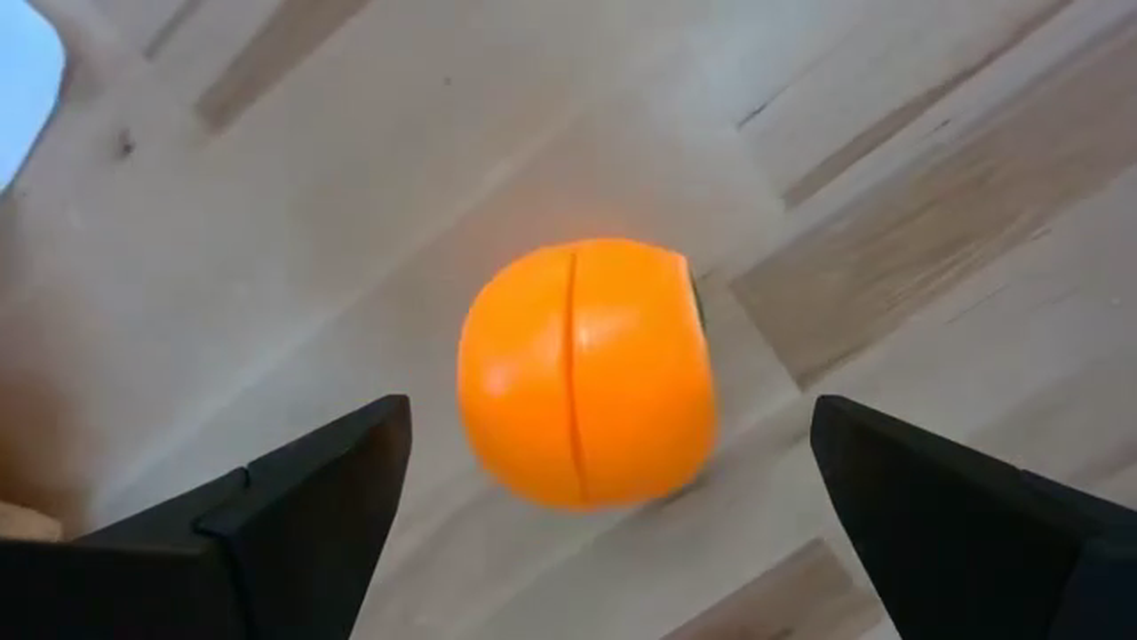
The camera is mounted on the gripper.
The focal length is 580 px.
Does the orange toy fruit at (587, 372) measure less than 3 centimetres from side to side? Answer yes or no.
No.
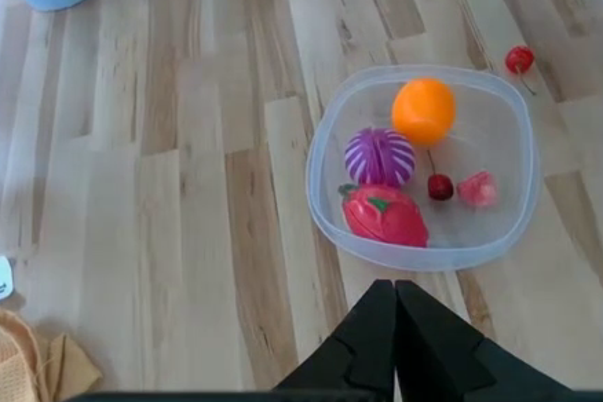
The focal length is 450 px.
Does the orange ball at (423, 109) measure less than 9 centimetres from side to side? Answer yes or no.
Yes.
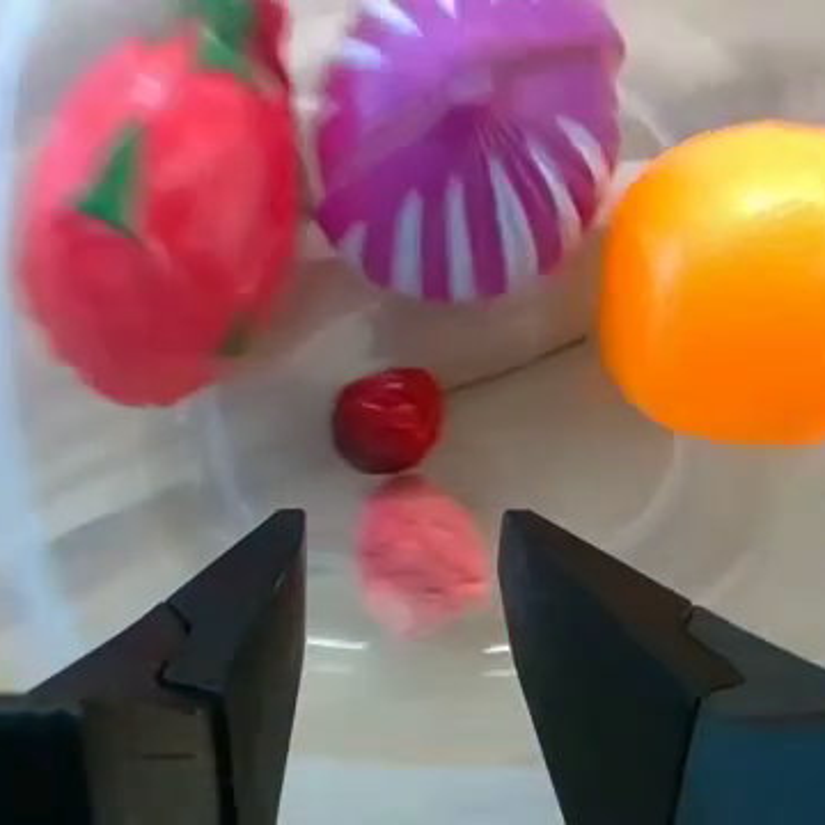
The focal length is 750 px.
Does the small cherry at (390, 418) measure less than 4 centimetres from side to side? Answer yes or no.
Yes.
